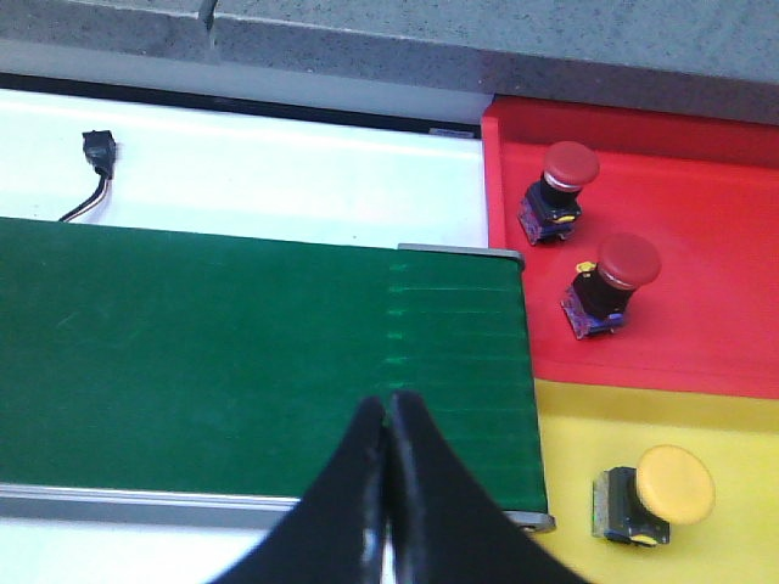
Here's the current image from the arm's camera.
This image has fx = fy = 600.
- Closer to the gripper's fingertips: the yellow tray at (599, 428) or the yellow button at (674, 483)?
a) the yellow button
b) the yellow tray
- a
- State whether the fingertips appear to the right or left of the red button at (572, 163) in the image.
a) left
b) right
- a
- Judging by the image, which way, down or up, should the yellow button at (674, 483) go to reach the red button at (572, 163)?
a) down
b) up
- b
